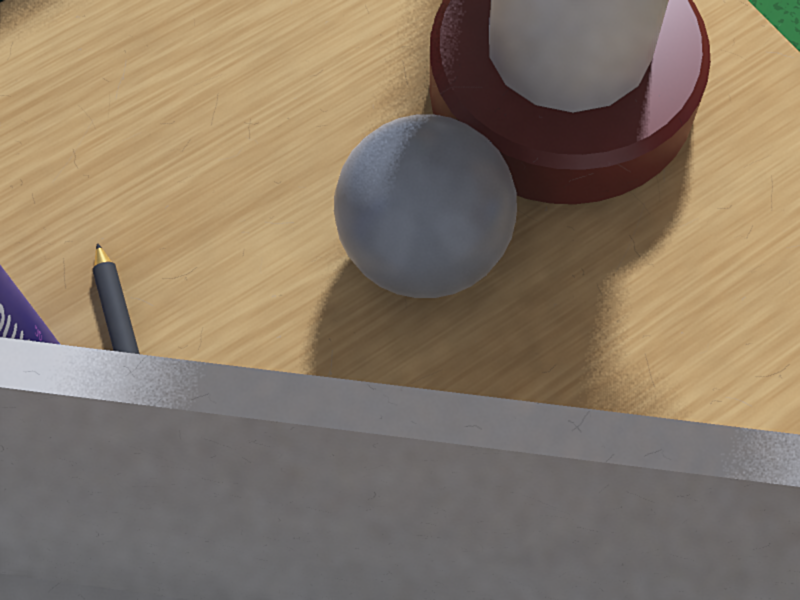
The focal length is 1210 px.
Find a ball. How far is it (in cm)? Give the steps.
Pixel: (425, 206)
Edges: (361, 142), (489, 270)
Span in the image = √((489 − 361)² + (270 − 142)²) = 181 px
Actual span ≈ 6.4 cm
Distance from the camera = focal length × actual span / span in the image = 1210 × 6.4 / 181 = 42.8 cm
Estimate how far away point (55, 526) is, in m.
0.330
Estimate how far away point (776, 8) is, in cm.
141.8
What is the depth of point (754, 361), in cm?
44.9
